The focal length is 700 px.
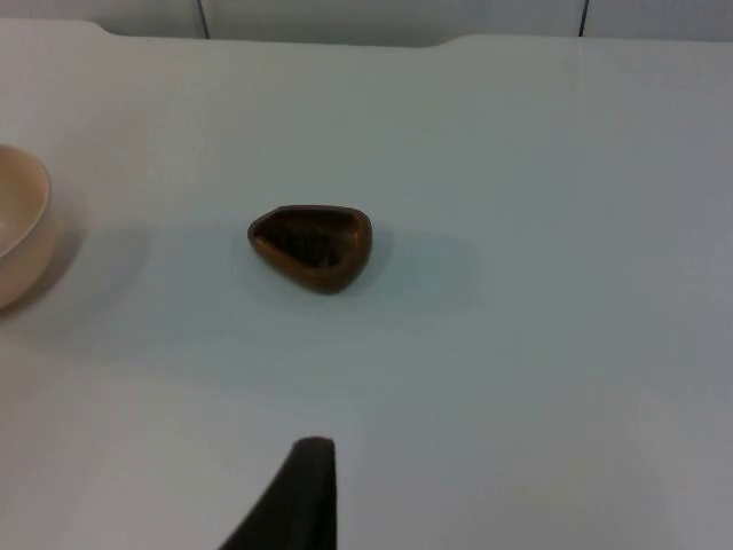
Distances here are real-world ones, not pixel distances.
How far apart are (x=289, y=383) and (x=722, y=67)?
0.521 meters

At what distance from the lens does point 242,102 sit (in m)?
0.673

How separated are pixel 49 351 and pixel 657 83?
0.572 meters

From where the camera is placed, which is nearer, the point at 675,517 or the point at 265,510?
the point at 265,510

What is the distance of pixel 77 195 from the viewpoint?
0.595 m

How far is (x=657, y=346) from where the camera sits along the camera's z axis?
46.6 centimetres

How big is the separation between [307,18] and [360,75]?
4.24 inches

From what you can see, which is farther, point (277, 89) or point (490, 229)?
point (277, 89)

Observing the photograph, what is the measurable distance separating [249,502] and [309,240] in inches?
8.00

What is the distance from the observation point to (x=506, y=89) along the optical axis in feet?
2.181

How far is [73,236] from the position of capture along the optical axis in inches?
22.13

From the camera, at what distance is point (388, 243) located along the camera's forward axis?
21.27 inches

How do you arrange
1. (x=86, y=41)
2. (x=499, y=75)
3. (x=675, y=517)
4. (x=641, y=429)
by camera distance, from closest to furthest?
(x=675, y=517) < (x=641, y=429) < (x=499, y=75) < (x=86, y=41)

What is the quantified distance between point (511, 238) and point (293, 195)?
0.598 feet

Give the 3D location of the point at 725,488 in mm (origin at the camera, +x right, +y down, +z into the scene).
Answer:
(205, 110, 400)

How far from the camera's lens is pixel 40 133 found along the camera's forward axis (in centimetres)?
65.5

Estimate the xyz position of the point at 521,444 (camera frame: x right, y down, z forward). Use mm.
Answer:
(95, 90, 425)

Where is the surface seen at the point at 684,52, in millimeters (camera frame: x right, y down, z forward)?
(312, -238, 689)

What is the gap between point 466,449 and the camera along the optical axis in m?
0.424

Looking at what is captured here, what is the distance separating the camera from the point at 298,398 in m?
0.454

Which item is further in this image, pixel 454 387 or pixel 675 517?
pixel 454 387

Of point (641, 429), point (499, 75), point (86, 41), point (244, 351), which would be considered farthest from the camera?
point (86, 41)

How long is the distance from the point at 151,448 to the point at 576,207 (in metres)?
0.362
